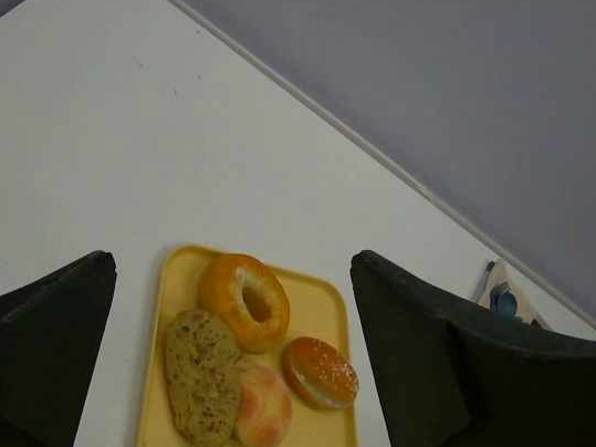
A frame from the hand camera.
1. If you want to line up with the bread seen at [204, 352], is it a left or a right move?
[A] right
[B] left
[B]
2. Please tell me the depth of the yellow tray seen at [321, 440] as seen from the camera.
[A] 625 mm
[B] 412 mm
[B]
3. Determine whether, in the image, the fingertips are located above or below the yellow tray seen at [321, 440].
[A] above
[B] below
[A]
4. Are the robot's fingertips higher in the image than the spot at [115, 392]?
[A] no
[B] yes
[B]
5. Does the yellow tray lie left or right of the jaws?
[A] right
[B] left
[A]
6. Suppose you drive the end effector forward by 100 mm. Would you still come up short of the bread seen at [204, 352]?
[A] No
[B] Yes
[A]
